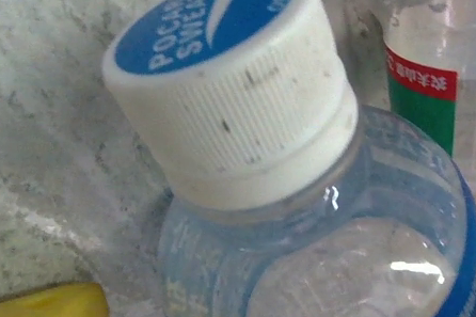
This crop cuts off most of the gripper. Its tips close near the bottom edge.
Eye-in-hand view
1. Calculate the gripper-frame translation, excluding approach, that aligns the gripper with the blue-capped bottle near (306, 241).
0.1 cm right; 3.0 cm up
